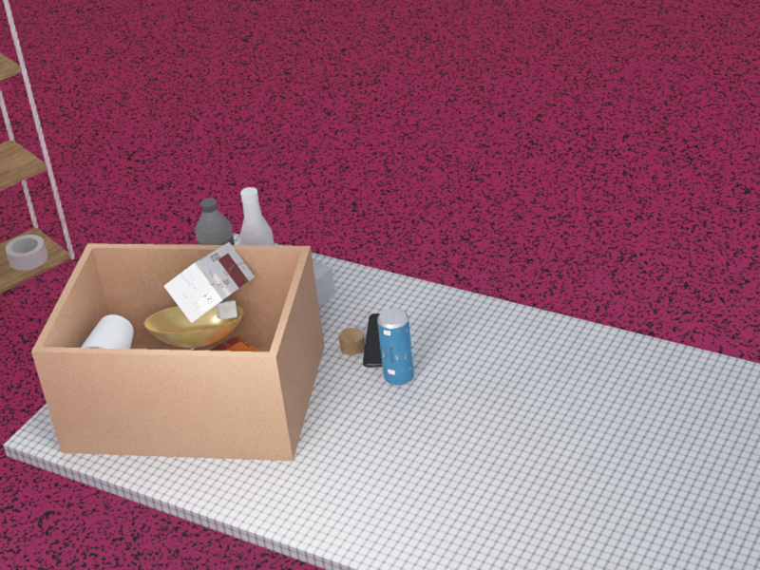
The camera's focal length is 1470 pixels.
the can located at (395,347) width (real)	0.05 meters
